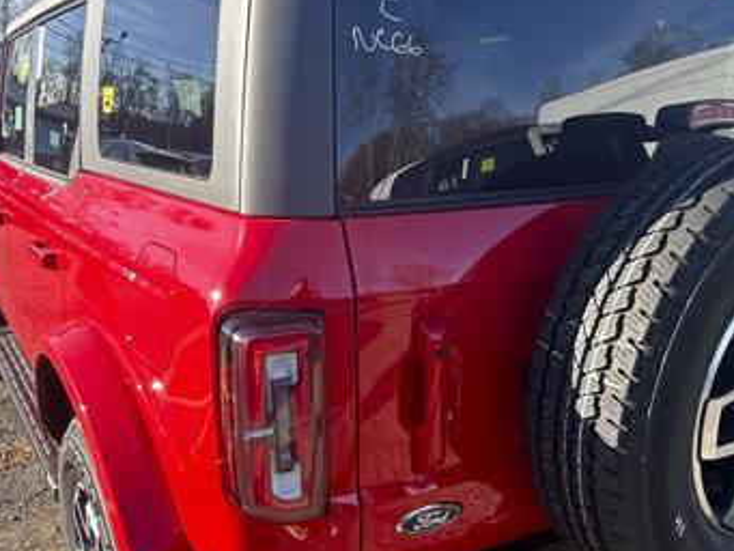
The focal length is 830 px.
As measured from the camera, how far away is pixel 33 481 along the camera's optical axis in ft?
12.4

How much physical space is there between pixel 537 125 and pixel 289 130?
63 centimetres

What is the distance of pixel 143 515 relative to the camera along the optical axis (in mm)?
1812

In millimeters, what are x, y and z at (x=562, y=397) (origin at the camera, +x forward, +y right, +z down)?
(1695, 405, 252)

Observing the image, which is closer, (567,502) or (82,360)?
(567,502)

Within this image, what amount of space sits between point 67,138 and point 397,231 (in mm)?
1576

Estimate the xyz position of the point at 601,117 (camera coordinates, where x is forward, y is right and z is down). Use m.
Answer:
(2.02, 0.57, -0.38)

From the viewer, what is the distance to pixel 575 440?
1.66 m

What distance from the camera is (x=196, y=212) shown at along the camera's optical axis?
175cm

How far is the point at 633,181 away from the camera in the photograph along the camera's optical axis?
181cm

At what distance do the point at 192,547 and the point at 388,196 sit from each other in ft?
2.84

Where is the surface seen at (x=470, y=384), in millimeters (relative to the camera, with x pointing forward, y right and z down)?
(1762, 221, 233)

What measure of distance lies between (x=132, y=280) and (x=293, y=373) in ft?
1.72

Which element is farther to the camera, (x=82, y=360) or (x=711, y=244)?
(x=82, y=360)

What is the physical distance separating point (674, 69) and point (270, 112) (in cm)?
116

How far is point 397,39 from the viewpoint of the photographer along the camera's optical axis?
1.73 m

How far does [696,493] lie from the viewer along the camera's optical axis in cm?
174

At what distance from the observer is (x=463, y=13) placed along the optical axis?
181 centimetres

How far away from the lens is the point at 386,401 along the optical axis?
1.66 meters

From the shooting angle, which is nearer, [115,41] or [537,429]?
[537,429]

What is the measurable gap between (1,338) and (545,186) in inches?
132
